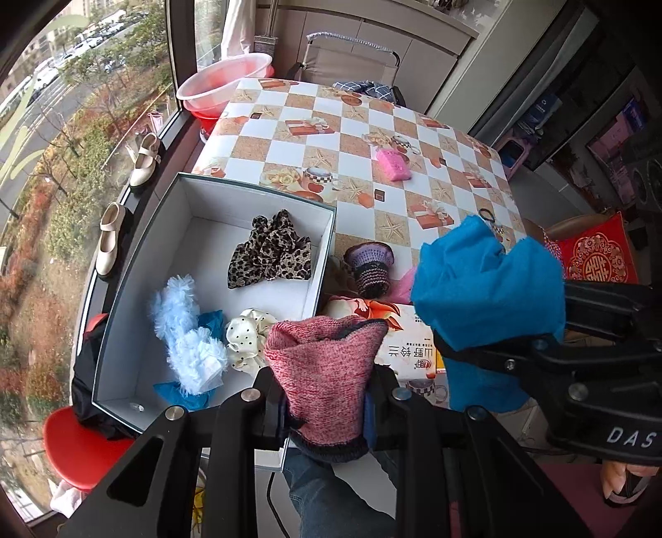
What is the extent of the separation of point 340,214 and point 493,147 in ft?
5.083

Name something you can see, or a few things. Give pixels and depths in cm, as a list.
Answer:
- pink knit cloth [327,373]: 8.2 cm

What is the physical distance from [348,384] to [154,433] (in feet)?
0.216

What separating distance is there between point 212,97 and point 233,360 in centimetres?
87.2

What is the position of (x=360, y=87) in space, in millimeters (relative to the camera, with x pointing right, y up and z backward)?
(136, 753, -760)

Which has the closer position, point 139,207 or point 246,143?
point 246,143

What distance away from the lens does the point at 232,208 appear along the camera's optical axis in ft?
1.036

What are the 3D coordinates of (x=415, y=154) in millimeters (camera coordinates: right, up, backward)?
(204, 288, -497)

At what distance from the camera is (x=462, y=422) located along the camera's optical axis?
6.5 centimetres

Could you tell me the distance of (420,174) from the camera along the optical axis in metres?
0.478

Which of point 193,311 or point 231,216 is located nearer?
point 193,311

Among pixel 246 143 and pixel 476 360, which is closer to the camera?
pixel 476 360

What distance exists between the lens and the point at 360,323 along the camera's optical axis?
0.111 metres

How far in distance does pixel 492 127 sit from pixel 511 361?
1731 millimetres

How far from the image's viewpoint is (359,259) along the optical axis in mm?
340

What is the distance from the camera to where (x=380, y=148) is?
44.5 centimetres

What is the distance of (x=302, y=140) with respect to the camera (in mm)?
438

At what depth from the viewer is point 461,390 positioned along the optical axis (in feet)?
0.332
